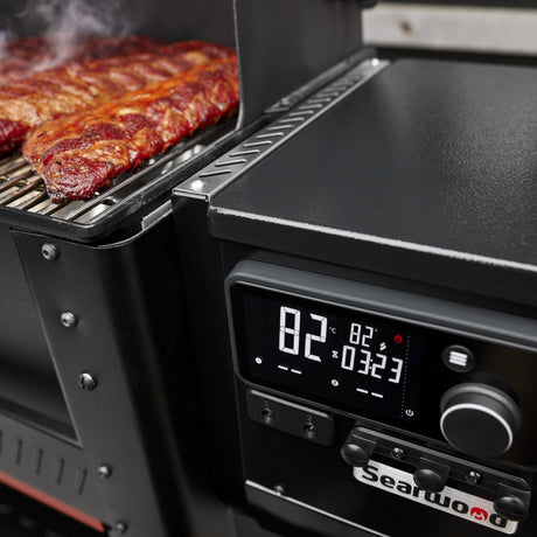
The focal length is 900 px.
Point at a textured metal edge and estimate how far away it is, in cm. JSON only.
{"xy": [276, 133], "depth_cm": 67.3}
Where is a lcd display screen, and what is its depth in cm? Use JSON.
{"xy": [328, 351], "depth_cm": 56.9}
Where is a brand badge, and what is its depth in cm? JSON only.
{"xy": [434, 499], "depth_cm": 59.1}
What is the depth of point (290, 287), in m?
0.559
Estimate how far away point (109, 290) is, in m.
0.578
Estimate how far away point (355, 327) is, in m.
0.552
